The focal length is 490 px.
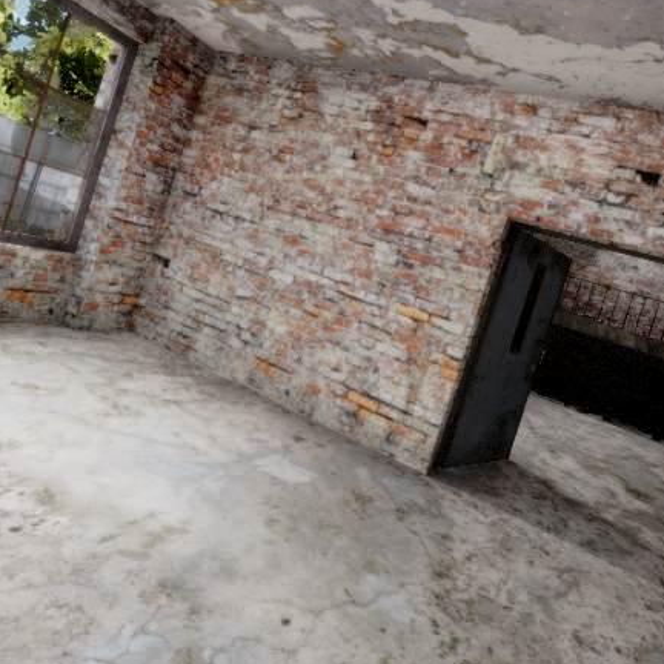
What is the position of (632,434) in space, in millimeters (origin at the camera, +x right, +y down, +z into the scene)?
(5470, 1838, 8575)

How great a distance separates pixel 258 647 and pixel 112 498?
1106 mm

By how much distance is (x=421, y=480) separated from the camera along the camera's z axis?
395 cm

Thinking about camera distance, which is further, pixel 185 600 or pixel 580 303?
pixel 580 303

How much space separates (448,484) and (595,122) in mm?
3071

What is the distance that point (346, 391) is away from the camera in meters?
4.43

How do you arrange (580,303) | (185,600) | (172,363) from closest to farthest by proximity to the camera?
(185,600) → (172,363) → (580,303)

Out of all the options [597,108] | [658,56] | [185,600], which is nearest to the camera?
[185,600]

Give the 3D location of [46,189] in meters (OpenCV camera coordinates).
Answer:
(-10.53, -5.45, 19.39)

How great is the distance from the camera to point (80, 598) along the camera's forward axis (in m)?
2.05

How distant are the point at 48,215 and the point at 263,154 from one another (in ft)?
59.6

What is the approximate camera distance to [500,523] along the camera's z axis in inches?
141

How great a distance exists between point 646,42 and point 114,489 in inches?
150

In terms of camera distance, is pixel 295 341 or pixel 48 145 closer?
pixel 295 341

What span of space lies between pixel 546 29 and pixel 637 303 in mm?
10101

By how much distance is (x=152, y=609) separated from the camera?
2.08 m

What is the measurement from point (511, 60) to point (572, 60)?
17.7 inches

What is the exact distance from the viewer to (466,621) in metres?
2.45

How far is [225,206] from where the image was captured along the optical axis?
201 inches

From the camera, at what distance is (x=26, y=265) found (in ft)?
15.7

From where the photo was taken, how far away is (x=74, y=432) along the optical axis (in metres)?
3.23

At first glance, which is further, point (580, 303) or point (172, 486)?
point (580, 303)

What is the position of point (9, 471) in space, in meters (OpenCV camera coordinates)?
(-1.54, 0.65, 2.70)
